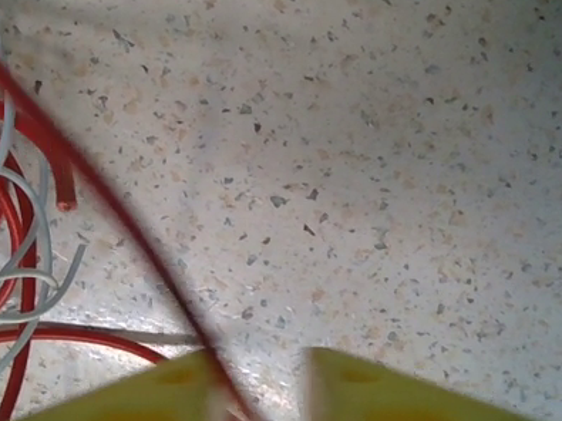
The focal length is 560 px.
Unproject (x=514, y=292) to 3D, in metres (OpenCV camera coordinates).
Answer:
(0.067, 0.023, 0.165)

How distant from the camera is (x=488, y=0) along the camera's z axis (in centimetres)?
14.4

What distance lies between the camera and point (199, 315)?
0.162m

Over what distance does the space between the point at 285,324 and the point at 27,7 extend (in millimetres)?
111

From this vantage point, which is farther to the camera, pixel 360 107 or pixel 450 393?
pixel 360 107

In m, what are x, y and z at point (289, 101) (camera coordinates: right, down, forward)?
(0.002, -0.029, 0.148)

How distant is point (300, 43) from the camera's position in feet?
0.473

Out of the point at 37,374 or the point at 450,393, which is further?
the point at 37,374

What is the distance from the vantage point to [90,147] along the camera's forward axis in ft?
0.485

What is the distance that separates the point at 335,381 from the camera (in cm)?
7.8

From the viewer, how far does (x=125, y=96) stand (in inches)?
5.71

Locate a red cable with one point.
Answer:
[66,155]

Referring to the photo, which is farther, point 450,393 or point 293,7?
point 293,7

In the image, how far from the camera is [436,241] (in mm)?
160

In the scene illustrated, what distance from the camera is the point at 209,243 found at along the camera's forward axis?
0.156 m

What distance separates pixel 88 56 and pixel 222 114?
0.126 ft

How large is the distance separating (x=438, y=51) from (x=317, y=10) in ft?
0.112

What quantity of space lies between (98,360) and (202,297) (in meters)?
0.036
